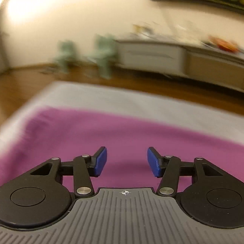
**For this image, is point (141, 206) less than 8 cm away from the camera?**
Yes.

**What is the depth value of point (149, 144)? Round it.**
The depth is 30 cm.

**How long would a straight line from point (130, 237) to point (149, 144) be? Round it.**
Just about 27 cm.

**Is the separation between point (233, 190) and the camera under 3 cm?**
No.

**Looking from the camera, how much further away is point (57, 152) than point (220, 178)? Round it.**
25 cm, approximately.

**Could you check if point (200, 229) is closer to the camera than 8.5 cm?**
Yes.

